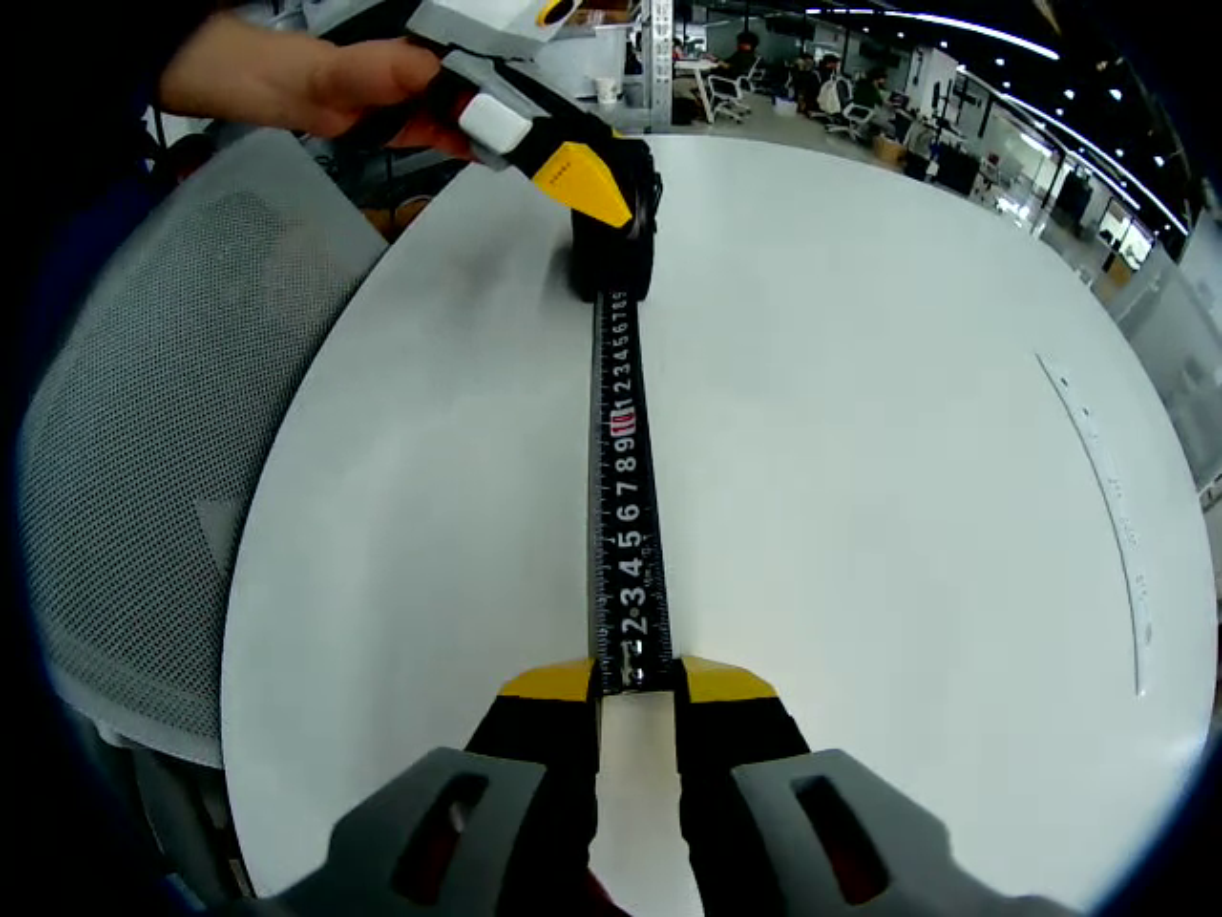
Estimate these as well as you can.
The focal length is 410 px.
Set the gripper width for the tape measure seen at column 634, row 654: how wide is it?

My estimate is 2.2cm.

